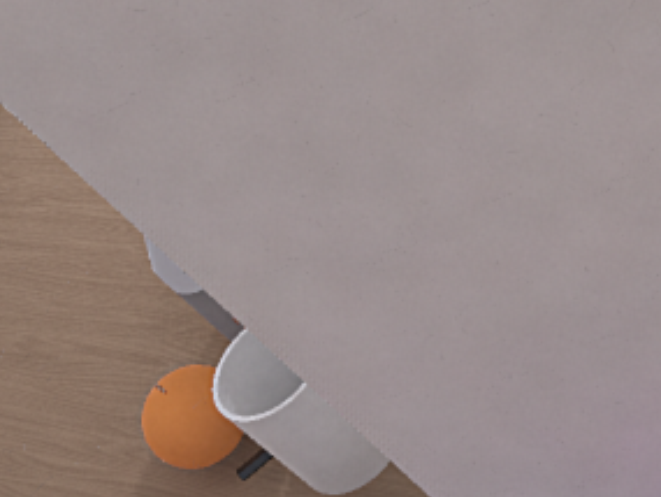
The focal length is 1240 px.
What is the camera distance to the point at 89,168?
457 mm

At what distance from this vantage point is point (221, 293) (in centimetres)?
50.6

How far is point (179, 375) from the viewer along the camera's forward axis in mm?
844

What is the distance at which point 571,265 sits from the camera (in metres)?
0.469

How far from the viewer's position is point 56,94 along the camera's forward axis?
43.1 centimetres
